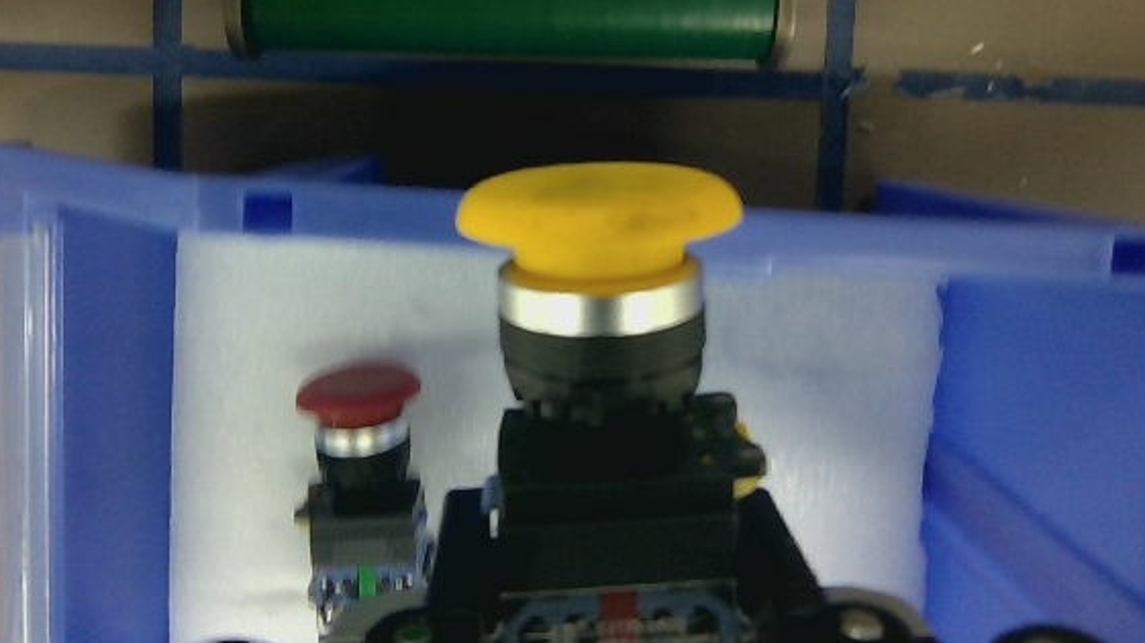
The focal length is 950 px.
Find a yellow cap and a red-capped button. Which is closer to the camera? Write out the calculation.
Yellow cap: at (578, 223), depth ≈ 14.2 cm
Red-capped button: at (360, 392), depth ≈ 28.9 cm
Comparison: 14.2 < 28.9
Answer: yellow cap
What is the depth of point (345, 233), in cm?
20.3
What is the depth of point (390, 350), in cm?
31.7
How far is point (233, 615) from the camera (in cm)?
32.5
